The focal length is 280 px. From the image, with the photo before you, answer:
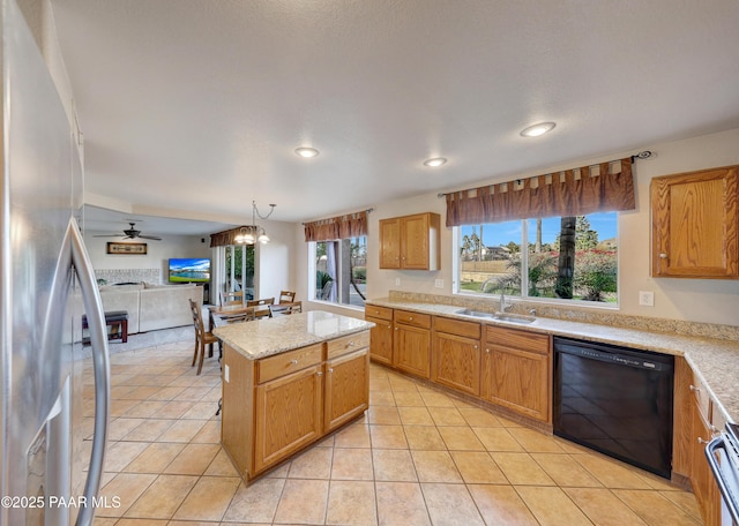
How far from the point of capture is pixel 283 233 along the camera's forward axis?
620 cm

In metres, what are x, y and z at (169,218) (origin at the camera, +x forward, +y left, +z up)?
(5.14, 3.61, 0.80)

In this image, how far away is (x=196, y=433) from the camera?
2.33m

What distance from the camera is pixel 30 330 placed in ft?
1.44

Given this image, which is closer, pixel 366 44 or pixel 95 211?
pixel 366 44

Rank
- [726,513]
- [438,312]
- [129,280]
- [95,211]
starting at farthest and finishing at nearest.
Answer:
[129,280], [95,211], [438,312], [726,513]

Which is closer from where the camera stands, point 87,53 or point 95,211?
point 87,53

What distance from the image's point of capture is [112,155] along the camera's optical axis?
2.48 m

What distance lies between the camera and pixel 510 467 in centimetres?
199

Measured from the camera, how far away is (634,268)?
2.38 m

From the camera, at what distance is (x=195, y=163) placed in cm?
267

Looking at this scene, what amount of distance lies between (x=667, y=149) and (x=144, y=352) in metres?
6.42

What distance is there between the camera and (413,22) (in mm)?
1142

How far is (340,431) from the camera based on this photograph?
2.36 m

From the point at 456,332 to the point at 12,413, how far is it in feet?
9.45

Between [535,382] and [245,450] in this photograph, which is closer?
[245,450]

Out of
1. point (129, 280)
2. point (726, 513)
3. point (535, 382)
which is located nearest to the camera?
point (726, 513)

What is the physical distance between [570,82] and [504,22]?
2.05 ft

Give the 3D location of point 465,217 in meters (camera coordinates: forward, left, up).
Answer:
(3.34, -1.13, 0.53)

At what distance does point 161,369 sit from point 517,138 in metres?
4.63

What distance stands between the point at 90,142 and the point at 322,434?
2.88 meters

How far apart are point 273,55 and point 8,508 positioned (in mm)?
1591

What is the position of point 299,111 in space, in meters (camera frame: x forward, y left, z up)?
(1.77, 0.43, 0.94)
